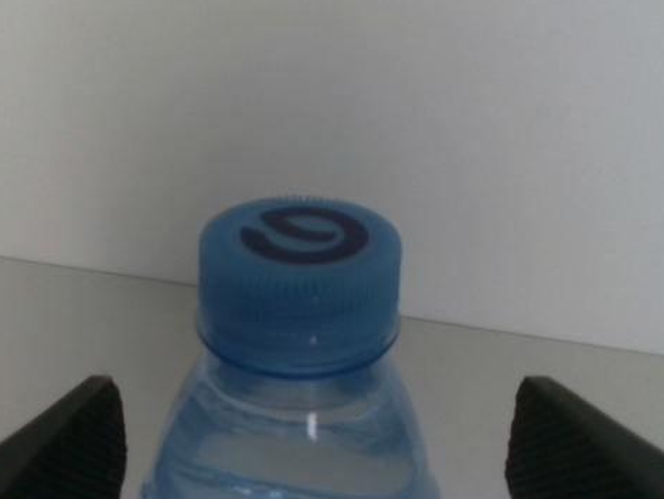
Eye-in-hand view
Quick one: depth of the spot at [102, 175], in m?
0.343 m from the camera.
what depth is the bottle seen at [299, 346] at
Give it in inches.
I'd estimate 13.3 in.
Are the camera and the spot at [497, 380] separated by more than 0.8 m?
No
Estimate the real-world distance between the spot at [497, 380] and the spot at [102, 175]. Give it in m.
Somewhere around 0.232 m.
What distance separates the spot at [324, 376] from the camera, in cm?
Approximately 31.7 cm.
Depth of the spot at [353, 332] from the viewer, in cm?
Somewhere near 34.2 cm.
